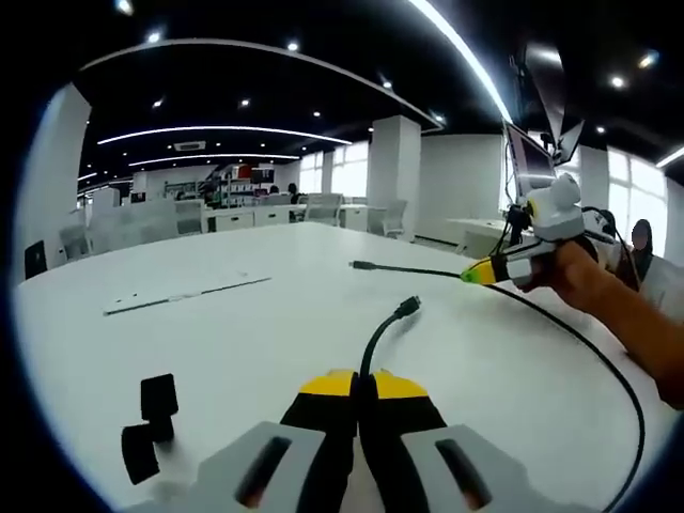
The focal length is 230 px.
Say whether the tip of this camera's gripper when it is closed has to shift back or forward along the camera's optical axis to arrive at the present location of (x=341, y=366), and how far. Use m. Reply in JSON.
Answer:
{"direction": "forward", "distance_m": 0.048}

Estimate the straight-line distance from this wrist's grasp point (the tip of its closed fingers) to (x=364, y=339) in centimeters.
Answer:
9.0

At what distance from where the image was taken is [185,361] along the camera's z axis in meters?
0.143

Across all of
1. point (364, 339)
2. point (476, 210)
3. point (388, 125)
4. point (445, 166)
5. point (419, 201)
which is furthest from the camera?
point (419, 201)

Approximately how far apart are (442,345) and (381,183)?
175.76 inches

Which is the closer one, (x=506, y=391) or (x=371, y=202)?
(x=506, y=391)

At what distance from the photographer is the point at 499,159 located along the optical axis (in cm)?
364.8

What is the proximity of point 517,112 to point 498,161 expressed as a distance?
1283 millimetres

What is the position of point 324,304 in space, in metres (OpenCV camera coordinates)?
(-0.042, 0.050, 0.279)

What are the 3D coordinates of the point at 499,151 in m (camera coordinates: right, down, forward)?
(2.946, -2.340, 3.595)

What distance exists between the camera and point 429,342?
8.10 inches

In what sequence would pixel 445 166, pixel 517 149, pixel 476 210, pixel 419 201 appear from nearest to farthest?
pixel 517 149, pixel 476 210, pixel 445 166, pixel 419 201

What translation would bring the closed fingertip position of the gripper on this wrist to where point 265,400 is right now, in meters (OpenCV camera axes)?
(-0.062, 0.044, 0.003)

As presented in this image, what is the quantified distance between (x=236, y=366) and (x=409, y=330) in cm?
17.3

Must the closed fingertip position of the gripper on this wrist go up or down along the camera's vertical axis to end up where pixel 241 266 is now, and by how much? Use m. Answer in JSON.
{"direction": "up", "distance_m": 0.045}

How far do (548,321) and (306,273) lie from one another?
39.9cm

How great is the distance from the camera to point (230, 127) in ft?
12.188

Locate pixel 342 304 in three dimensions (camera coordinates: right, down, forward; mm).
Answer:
(-19, 50, 281)

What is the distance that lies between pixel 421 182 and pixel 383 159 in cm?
149.6

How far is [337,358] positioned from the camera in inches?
7.15

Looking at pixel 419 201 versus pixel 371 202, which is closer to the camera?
pixel 371 202

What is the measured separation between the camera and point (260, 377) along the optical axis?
5.82 inches

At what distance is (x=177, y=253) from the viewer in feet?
1.519

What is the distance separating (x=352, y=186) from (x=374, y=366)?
615.4 cm

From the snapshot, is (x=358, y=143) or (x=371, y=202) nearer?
(x=371, y=202)

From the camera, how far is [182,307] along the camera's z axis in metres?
0.230

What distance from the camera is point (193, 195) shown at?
4985 mm
